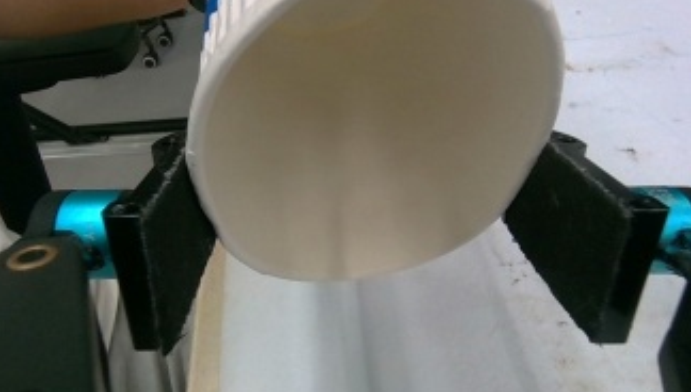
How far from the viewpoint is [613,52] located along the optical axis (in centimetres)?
41.2

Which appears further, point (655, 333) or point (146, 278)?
point (655, 333)

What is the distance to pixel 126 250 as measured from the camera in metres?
0.07

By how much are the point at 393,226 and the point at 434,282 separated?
0.13 m

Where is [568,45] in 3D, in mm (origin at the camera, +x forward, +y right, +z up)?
(425, 203, 137)

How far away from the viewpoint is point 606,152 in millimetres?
303

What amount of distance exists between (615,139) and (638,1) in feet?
0.95

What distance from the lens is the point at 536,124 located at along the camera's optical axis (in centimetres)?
9.1

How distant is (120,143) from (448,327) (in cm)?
138.1

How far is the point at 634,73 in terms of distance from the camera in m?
0.38

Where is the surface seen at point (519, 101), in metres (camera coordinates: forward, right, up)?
(0.089, 0.033, 0.018)

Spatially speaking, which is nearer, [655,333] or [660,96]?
[655,333]

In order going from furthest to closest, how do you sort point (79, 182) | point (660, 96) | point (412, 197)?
1. point (79, 182)
2. point (660, 96)
3. point (412, 197)

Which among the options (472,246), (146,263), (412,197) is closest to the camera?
(146,263)

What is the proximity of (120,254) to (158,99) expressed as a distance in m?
1.64

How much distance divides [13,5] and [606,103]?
41.7 centimetres

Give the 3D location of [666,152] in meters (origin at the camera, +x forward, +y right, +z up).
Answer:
(0.302, 0.205, 0.028)

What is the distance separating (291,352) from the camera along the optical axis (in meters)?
0.20

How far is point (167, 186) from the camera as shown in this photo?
0.08 meters

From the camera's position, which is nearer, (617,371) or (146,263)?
(146,263)

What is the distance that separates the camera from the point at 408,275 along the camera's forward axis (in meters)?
0.23

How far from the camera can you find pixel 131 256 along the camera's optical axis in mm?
74

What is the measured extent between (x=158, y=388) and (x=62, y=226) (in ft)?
0.86
